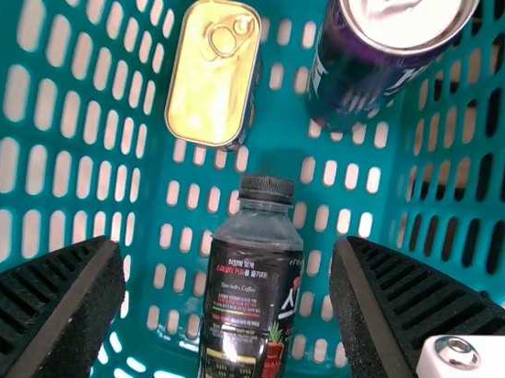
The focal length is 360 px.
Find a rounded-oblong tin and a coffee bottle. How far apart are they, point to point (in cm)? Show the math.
Rounded-oblong tin: at (207, 96), depth ≈ 25.0 cm
Coffee bottle: at (249, 316), depth ≈ 23.2 cm
Difference in the image plane ≈ 15.2 cm
Depth difference = 25.0 - 23.2 = 1.8 cm
Distance = √(difference in the image plane² + depth difference²) = √(15.2² + 1.8²) = 15.3 cm
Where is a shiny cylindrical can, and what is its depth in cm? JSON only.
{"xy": [352, 87], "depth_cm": 18.7}
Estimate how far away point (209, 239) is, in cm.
30.6
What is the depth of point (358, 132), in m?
0.293
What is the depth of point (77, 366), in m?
0.087
